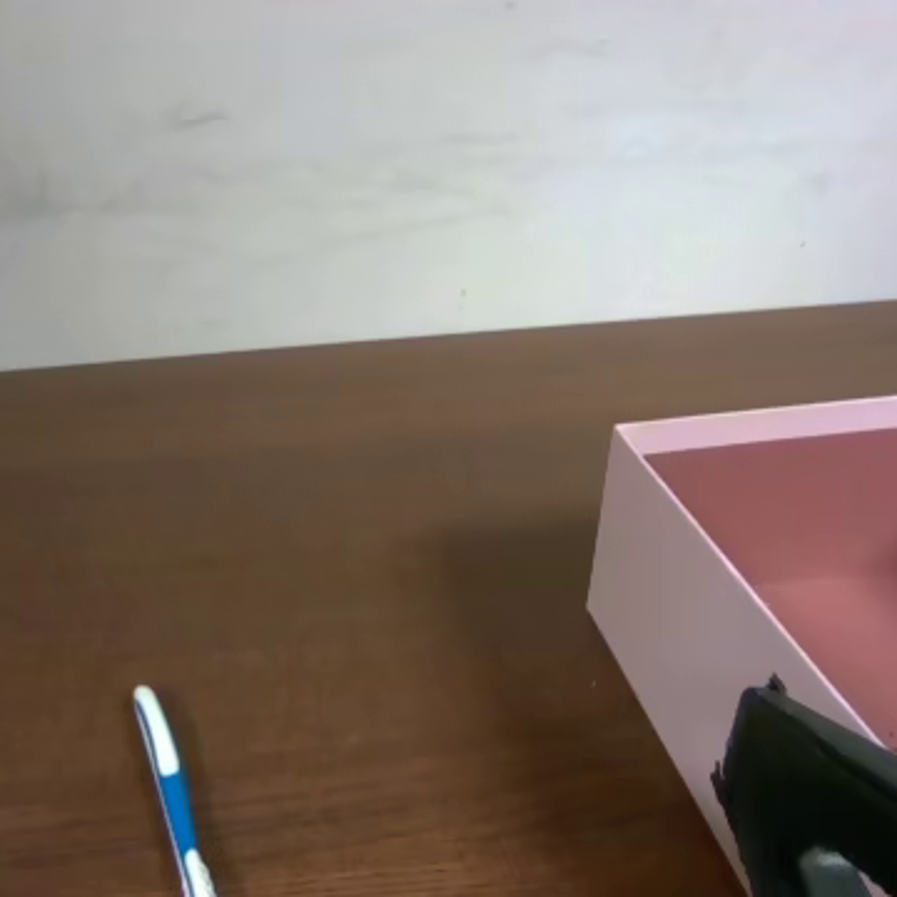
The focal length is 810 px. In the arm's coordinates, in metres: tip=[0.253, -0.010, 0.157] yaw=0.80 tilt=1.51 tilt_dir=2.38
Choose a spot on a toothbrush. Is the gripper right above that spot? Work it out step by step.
Toothbrush: at (148, 708)
Where the gripper would land: below the picture
Offset right in the picture ~ -0.078 m
Offset up in the picture ~ 0.150 m
Picture right, in the arm's axes = (cos(yaw), sin(yaw)) = (cos(0.80), sin(0.80)) = (0.697, 0.717)
Picture up, in the arm's axes = (-sin(yaw), cos(yaw)) = (-0.717, 0.697)
Move = offset right * picture right + offset up * picture up = -0.078 * (0.697, 0.717) + 0.150 * (-0.717, 0.697) = (-0.162, 0.049) m
New position = tip + move = (0.253, -0.010) + (-0.162, 0.049) = (0.091, 0.039) m
Distance to move = sqrt((-0.162)**2 + 0.049**2) = 0.169 m
Lined up (within 0.02 m)? 0.169 >= 0.02, so no
